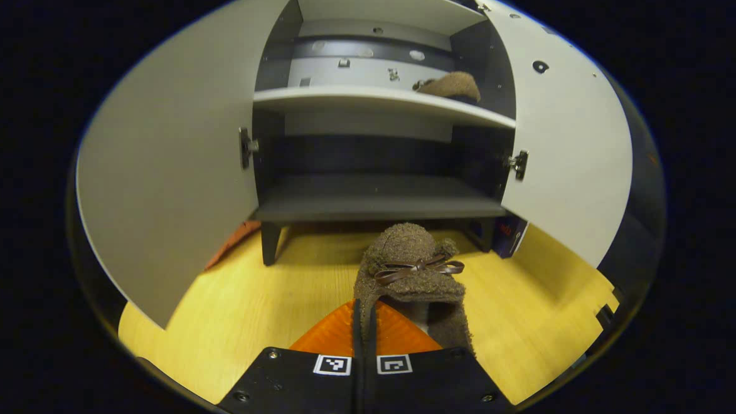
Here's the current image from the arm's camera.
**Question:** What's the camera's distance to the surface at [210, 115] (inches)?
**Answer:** 4.8in

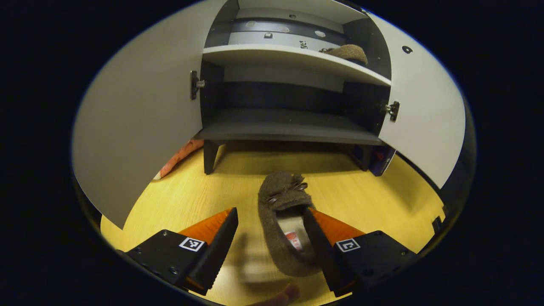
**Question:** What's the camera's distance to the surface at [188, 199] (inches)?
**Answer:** 8.7in

